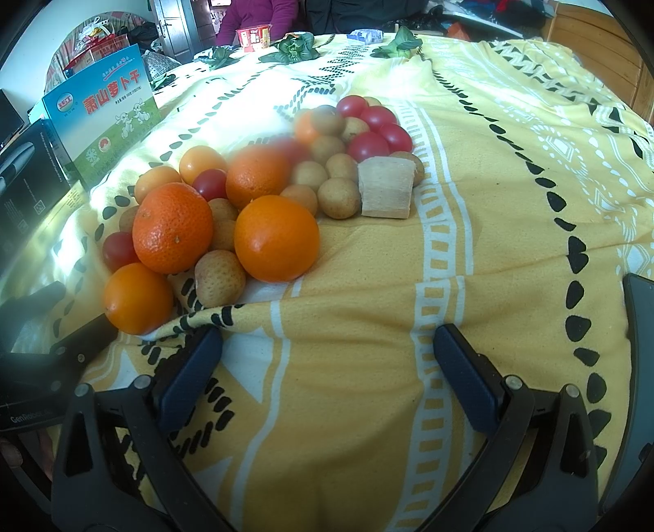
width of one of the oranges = 3.5 cm.
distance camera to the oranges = 9.2 cm.
